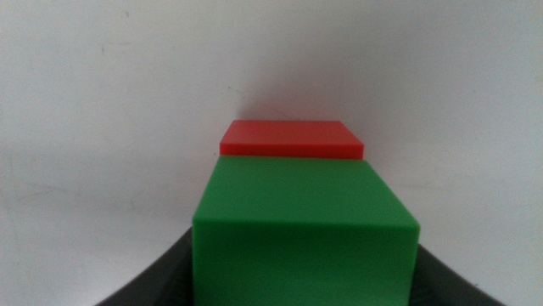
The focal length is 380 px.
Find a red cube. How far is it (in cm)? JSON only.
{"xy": [292, 138], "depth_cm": 14.3}
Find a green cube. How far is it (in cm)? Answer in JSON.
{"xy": [306, 229], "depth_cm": 9.0}
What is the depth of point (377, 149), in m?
0.171
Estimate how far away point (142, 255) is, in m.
0.187
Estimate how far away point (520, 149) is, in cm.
16.9
